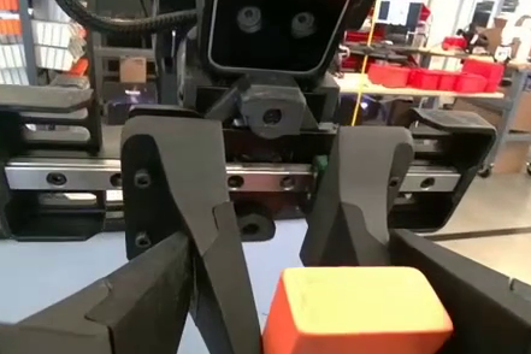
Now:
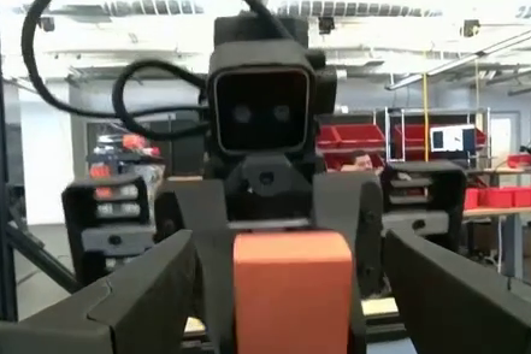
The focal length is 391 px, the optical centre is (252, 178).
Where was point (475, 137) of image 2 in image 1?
[419, 13]
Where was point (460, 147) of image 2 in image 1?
[403, 22]
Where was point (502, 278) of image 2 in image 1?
on the gripper
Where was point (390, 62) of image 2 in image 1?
out of view
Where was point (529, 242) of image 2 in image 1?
hidden
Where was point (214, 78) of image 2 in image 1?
moved
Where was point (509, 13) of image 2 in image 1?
out of view
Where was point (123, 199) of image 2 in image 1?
moved
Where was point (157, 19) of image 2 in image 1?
out of view
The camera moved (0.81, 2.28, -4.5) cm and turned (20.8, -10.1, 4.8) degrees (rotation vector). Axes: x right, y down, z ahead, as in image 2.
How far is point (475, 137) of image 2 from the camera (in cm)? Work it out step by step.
Match in image 1: (419, 13)
Lens distortion: small
Without the rotation = (419, 13) rotated by (-20.8, 10.1, -4.8) degrees = (479, 141)
Shift in x = 479 - 475 = 4 px, too small to triangulate
Depth: about 370.6 cm
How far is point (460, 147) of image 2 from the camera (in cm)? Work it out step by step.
Match in image 1: (403, 22)
Lens distortion: small
Without the rotation = (403, 22) rotated by (-20.8, 10.1, -4.8) degrees = (465, 151)
Shift in x = 465 - 460 = 5 px, too small to triangulate
Depth: about 374.7 cm
